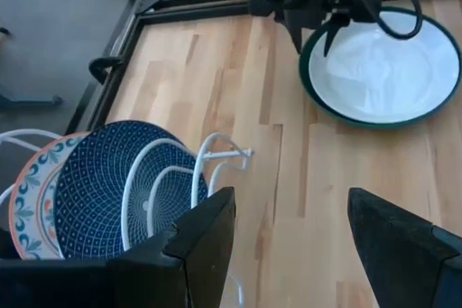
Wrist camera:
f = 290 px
From the lens, the white plate at column 384, row 78 is about 0.475 m away.
Distance from the fingertips to the blue plate at column 102, row 157: 0.283 m.
Compared with the jaws, the white plate at column 384, row 78 is off to the right.
